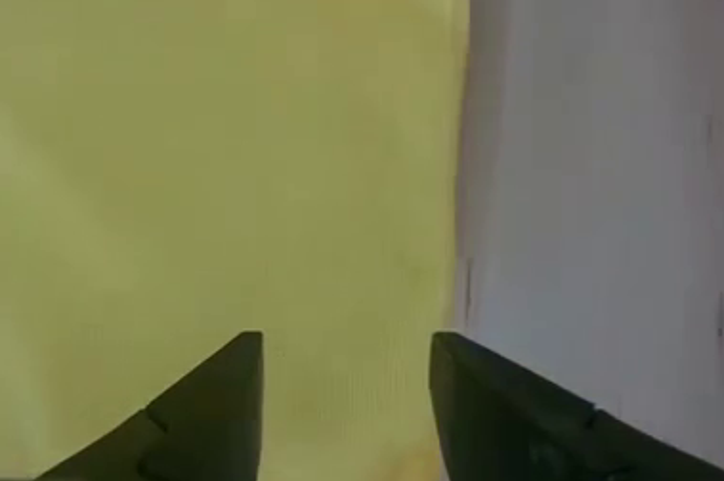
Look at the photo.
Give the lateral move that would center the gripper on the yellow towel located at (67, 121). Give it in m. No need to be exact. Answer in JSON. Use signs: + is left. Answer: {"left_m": 0.09}
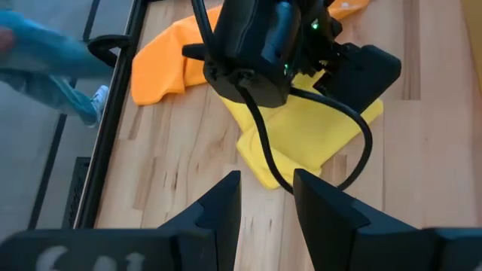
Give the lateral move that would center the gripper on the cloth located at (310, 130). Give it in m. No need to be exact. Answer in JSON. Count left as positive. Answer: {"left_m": -0.09}
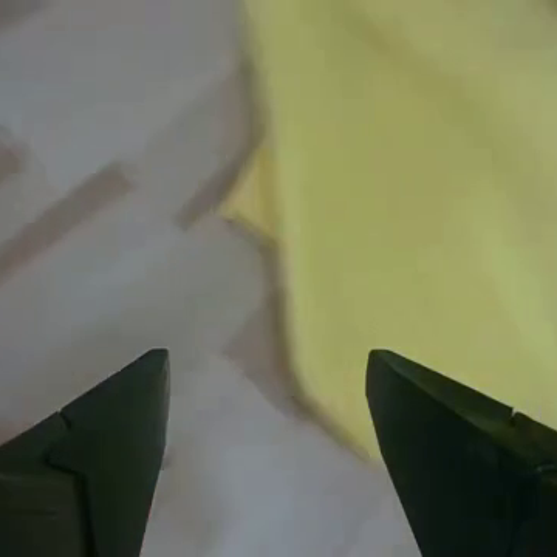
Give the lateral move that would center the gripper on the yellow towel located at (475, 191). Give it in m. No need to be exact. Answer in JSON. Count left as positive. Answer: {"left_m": -0.12}
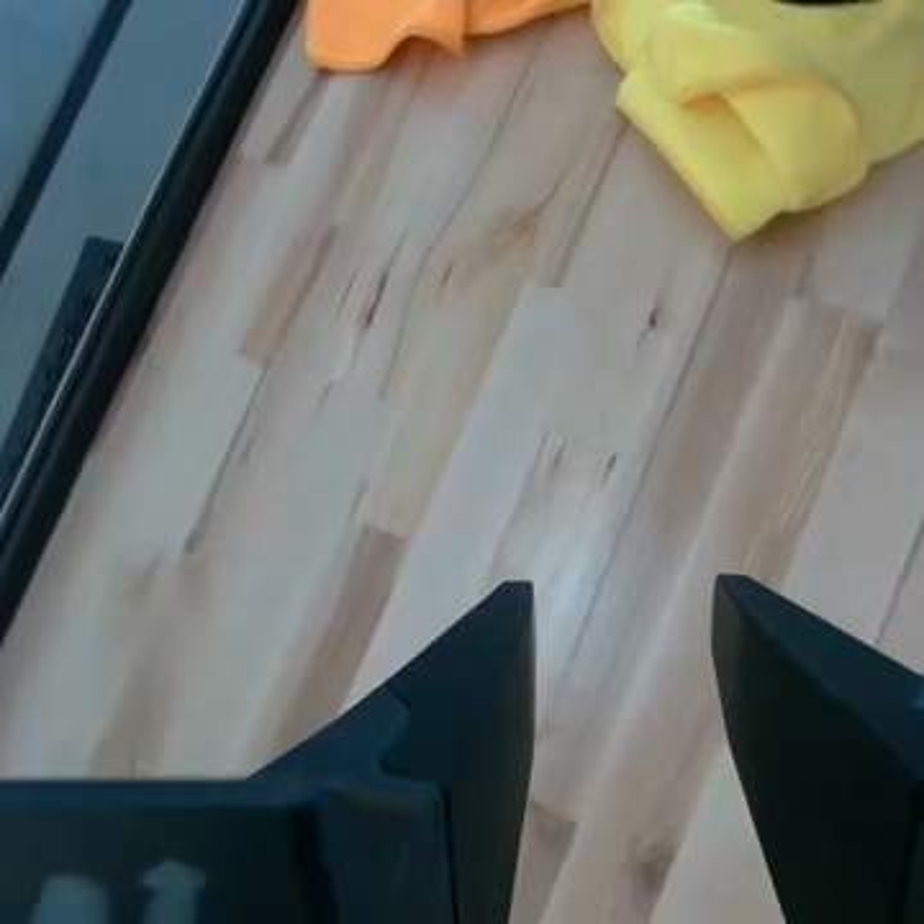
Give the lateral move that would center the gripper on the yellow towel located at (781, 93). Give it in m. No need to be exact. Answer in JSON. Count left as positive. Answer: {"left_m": -0.10}
